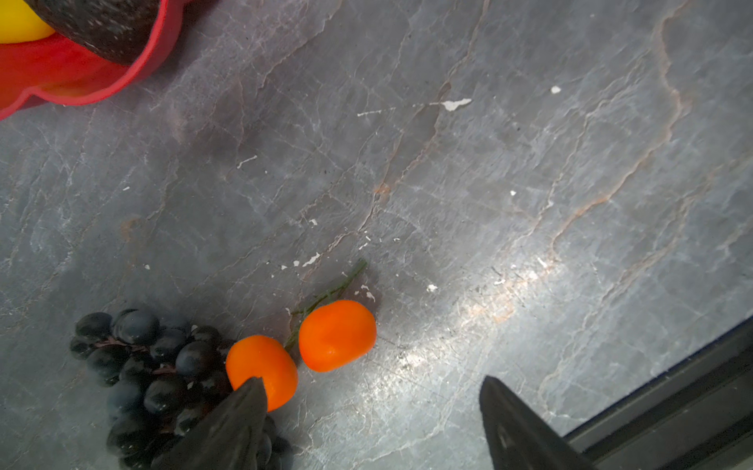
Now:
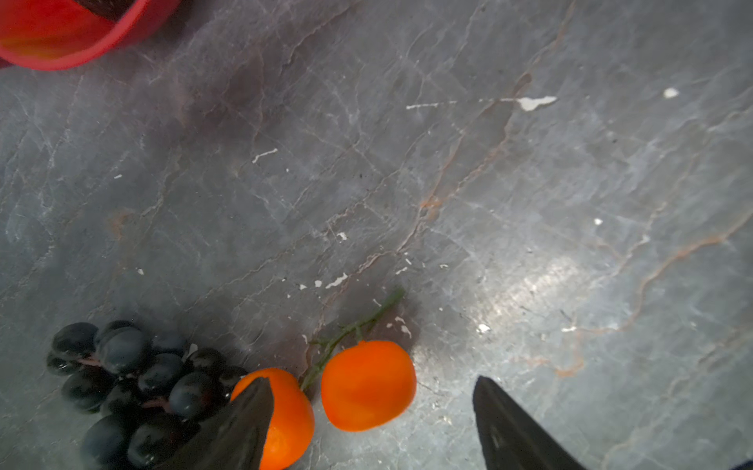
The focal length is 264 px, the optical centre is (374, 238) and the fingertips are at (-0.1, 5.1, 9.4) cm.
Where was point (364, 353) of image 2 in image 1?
[331, 307]
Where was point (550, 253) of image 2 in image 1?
[479, 222]
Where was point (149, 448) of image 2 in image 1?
[161, 398]
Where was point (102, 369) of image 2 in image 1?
[119, 345]
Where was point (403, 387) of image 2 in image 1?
[364, 331]
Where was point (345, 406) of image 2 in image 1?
[317, 349]
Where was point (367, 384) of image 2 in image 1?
[333, 329]
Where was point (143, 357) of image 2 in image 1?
[153, 332]
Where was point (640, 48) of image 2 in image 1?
[530, 58]
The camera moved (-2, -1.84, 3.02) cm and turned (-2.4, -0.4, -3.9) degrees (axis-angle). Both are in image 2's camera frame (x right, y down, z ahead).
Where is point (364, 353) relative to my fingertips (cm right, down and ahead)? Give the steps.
Match in image 1: (331, 307)
Lens distortion: small
Corrected for the turn = (331, 307) rotated by (2.4, 0.4, 3.9) degrees = (329, 292)
Parallax in y = 292 - 353 = -61 px
Pixels from centre = 292 - 238 = 54 px
Depth = (focal length * move down - pixels from centre * move ahead) / parallax = (264 * (-1.84) - 54 * 3.02) / (-61) = (-485.76 - 163.08) / (-61) = -648.84 / (-61) = 10.6 cm
Right of the camera ~ -0.4 cm
Down from the camera ~ 4.3 cm
Offset = (right, down, depth) - fingertips = (-0.4, 4.3, 10.6) - (-0.1, 5.1, 9.4) = (-0.3, -0.8, 1.2) cm
Would closing now pinch that exact spot? maybe
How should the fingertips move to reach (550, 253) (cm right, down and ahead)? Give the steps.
Match in image 1: (479, 222)
Lens distortion: small
Corrected for the turn = (479, 222) rotated by (2.4, 0.4, 3.9) degrees = (483, 218)
Parallax in x = 483 - 550 = -67 px
Pixels from centre = 483 - 374 = 109 px
Depth = (focal length * move right - pixels from centre * move ahead) / parallax = (264 * (-2) - 109 * 3.02) / (-67) = (-528 - 329.18) / (-67) = -857.18 / (-67) = 12.8 cm
Right of the camera = (x - centre x) * depth / focal length = (550 - 374) * 12.8 / 264 = 8.5 cm
Down from the camera = (y - centre y) * depth / focal length = (253 - 238) * 12.8 / 264 = 0.7 cm
Offset = (right, down, depth) - fingertips = (8.5, 0.7, 12.8) - (-0.1, 5.1, 9.4) = (8.6, -4.4, 3.4) cm
Would closing now pinch that exact spot? no
